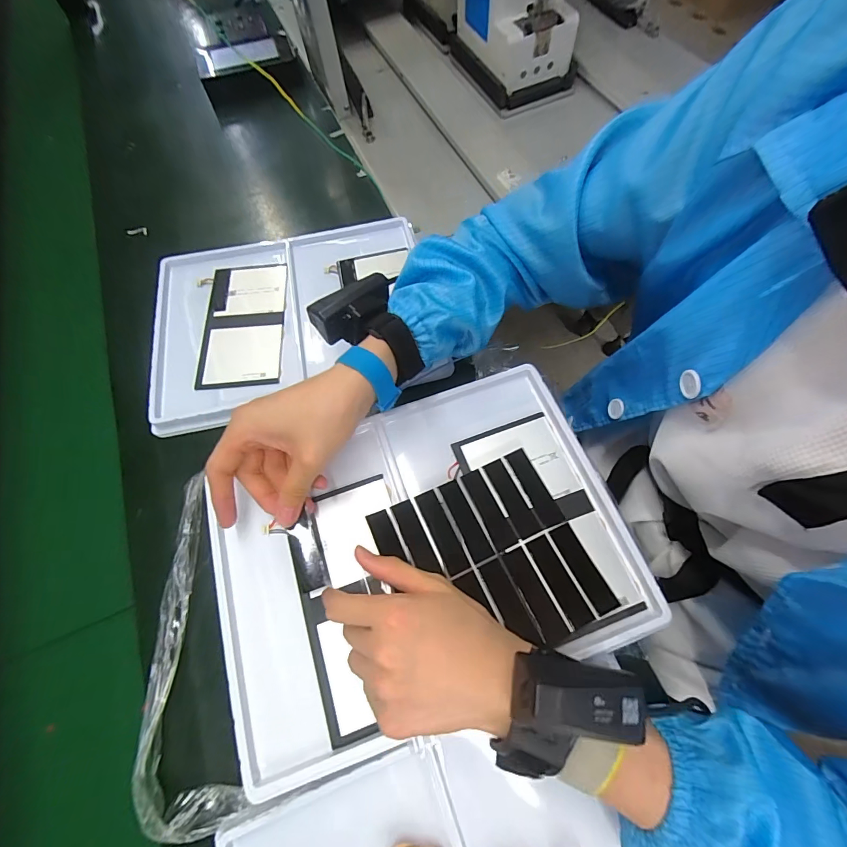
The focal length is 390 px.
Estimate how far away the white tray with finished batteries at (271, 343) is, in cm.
46.6
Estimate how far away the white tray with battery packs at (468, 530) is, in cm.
31.6
